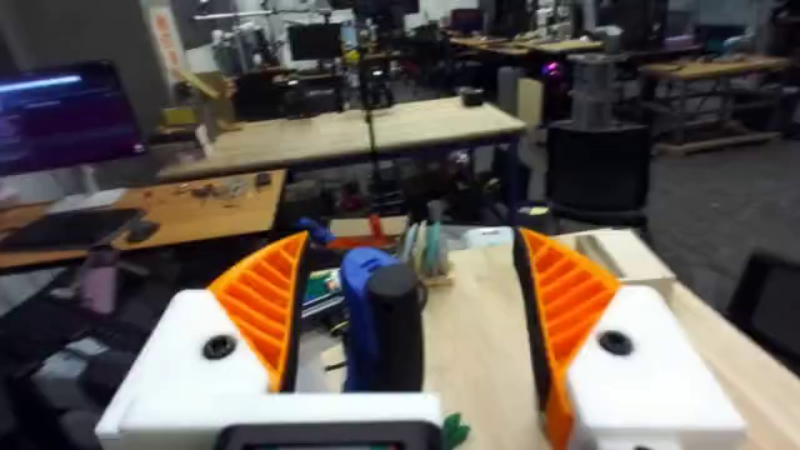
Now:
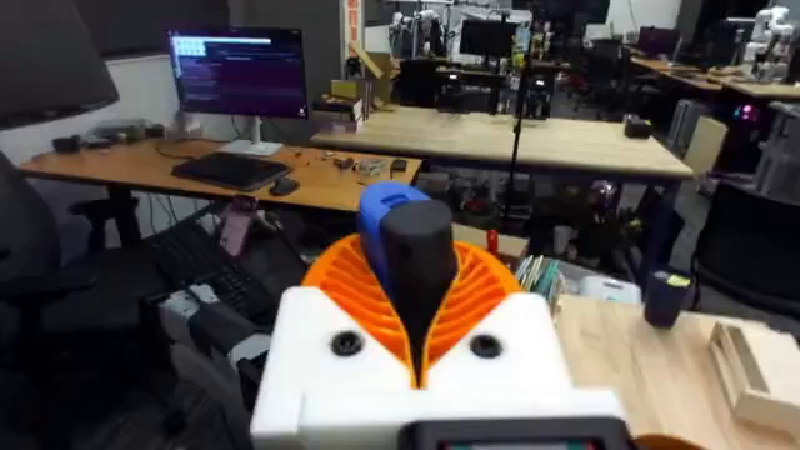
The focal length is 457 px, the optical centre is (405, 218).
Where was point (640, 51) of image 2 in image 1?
[455, 32]
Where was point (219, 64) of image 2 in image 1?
[17, 116]
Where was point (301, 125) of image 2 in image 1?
[142, 164]
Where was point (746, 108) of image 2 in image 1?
[551, 65]
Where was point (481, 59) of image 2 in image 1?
[316, 63]
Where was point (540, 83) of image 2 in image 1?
[377, 73]
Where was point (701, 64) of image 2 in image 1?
[508, 34]
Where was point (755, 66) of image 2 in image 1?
[548, 29]
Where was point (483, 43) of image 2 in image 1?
[312, 46]
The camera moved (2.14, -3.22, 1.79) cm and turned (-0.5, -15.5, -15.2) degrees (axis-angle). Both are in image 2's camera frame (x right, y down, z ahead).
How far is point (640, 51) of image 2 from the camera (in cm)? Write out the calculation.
Match in image 1: (455, 32)
Lens distortion: small
Without the rotation = (455, 32) rotated by (0.5, 15.5, 15.2) degrees = (640, 50)
Shift in y = 50 - 51 = -1 px, too small to triangulate
Depth ~ 599.3 cm
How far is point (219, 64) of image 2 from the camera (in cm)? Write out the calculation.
Match in image 1: (17, 116)
Lens distortion: small
Without the rotation = (17, 116) rotated by (0.5, 15.5, 15.2) degrees = (224, 59)
Shift in x = 224 - 219 = 5 px, too small to triangulate
Depth ~ 202.0 cm
